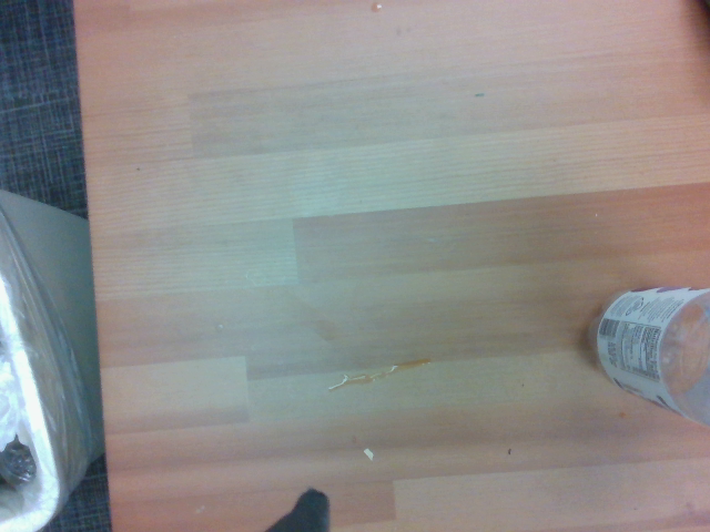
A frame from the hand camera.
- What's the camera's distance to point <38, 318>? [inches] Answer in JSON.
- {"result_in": 21.4}
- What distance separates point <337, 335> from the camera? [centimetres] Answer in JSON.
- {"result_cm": 43.1}
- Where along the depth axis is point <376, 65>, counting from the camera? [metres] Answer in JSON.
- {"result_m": 0.436}
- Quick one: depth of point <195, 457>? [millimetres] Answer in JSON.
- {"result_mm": 428}
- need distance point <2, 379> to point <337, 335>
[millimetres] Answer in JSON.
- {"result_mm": 253}
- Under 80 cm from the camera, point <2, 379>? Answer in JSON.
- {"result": true}
